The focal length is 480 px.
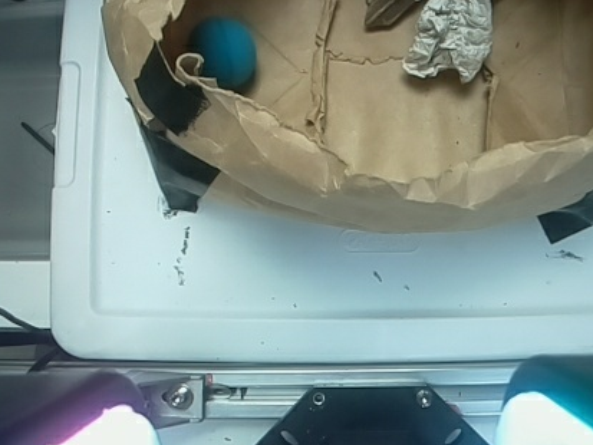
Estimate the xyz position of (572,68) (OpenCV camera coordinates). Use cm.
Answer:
(17.5, -9.9, 29.1)

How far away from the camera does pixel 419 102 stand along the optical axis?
29.9 centimetres

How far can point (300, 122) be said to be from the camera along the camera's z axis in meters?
0.299

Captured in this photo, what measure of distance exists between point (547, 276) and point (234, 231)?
0.195 m

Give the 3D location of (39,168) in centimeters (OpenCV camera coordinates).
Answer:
(-16.8, -3.5, 30.8)

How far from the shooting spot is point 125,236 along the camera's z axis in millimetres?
296

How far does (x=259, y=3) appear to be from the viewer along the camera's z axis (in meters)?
0.308

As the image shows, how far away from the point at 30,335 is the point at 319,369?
0.184m

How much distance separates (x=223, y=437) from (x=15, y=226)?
18.9 centimetres

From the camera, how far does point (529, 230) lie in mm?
287

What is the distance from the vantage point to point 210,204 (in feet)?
0.971

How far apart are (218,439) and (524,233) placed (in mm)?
226

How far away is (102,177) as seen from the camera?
0.301 m

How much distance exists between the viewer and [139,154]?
0.302 meters

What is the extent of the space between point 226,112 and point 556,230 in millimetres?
213

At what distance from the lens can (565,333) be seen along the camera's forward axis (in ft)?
0.914

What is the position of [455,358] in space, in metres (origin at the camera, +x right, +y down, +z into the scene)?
(0.096, 0.082, 0.280)

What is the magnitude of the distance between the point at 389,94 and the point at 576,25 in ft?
0.416
